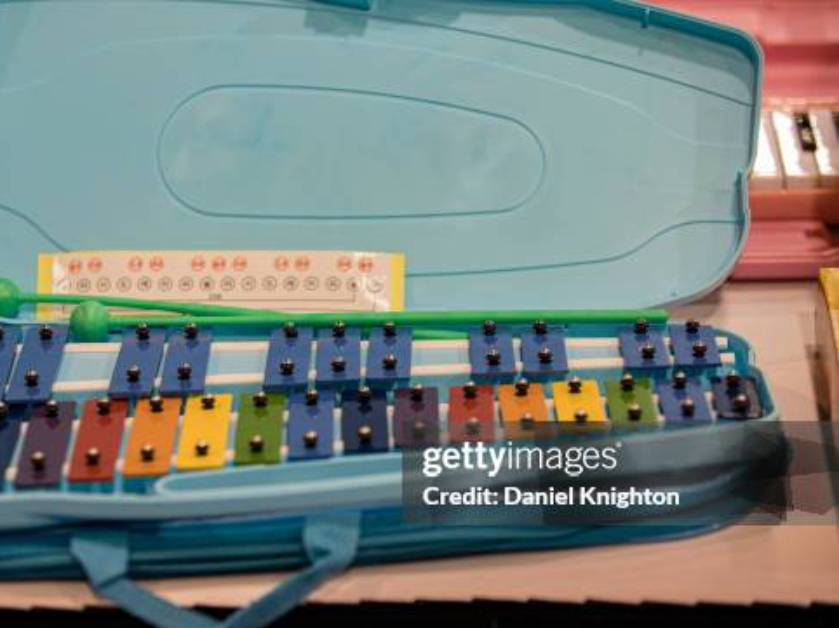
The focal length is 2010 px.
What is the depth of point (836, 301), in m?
1.069
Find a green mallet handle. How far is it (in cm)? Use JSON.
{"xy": [436, 322], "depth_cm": 108.9}
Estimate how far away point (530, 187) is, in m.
1.124
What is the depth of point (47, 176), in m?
1.143
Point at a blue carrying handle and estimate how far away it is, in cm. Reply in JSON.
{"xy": [195, 625], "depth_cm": 96.0}
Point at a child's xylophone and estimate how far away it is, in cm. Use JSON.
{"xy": [261, 406], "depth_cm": 103.8}
